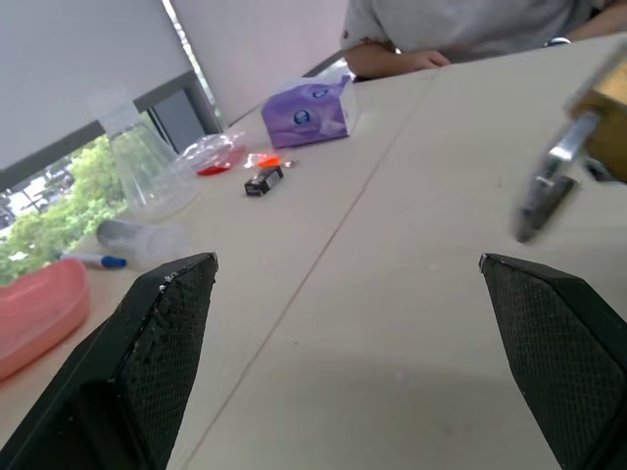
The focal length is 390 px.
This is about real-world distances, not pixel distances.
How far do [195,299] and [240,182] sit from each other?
45.1 cm

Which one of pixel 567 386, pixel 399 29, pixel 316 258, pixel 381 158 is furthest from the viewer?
pixel 399 29

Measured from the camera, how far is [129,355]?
0.059 metres

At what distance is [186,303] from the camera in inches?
3.15

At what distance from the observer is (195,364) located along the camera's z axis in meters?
0.084

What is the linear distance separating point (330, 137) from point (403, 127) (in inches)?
3.89

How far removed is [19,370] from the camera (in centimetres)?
34.4

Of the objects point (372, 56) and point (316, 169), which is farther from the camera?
point (372, 56)

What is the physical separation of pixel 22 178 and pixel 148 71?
37.0cm

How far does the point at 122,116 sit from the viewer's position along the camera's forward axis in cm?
47.3

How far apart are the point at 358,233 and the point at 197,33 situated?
897 mm

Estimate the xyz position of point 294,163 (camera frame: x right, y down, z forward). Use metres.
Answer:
(-0.027, -0.099, 0.515)

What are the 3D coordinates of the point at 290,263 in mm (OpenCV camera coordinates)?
(-21, 23, 337)

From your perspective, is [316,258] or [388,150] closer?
[316,258]

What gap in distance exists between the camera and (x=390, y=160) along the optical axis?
1.441ft

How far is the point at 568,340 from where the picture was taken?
68 millimetres

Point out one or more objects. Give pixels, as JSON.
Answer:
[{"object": "padlock", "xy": [605, 103]}]

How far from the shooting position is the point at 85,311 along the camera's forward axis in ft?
1.210
